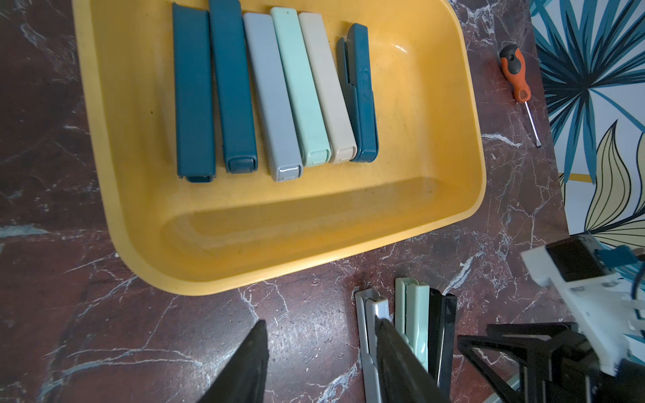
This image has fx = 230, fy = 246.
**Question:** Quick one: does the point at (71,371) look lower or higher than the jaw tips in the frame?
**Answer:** Lower

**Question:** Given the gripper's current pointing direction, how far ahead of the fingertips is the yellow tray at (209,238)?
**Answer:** 10.5 cm

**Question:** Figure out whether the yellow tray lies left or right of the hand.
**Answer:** Left

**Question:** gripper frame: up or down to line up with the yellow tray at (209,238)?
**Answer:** Down

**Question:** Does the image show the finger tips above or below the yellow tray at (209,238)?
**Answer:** Below

